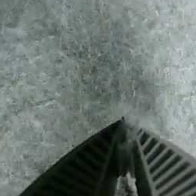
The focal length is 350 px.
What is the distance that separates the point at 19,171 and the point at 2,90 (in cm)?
4.7

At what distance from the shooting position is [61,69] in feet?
0.763

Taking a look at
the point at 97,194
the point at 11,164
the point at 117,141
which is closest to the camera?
the point at 97,194

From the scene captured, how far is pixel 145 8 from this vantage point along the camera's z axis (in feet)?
0.913

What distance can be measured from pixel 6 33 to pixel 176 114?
144 mm

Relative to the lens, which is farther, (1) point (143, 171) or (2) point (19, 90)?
(2) point (19, 90)

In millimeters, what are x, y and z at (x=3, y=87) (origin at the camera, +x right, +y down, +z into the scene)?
(-54, -6, 212)

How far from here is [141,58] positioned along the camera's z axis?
0.270 m

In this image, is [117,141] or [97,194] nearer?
[97,194]

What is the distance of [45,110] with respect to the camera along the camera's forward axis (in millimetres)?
224

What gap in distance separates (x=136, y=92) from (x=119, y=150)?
0.146m

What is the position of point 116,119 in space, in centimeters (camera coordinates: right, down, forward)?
(1.3, 1.5, 25.1)

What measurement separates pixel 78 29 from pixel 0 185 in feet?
0.358

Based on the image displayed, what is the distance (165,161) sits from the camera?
10.8 centimetres

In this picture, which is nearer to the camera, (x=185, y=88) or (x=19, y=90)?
(x=19, y=90)

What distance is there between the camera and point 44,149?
8.71 inches

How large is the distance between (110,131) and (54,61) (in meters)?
0.114

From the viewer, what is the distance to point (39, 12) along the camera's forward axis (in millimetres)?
229

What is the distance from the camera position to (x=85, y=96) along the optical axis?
24.0cm

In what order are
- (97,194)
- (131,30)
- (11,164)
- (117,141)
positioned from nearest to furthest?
1. (97,194)
2. (117,141)
3. (11,164)
4. (131,30)

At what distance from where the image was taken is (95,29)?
0.250 metres

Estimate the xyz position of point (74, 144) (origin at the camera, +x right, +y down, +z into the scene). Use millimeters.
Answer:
(-15, 30, 232)

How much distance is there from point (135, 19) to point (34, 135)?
119 mm
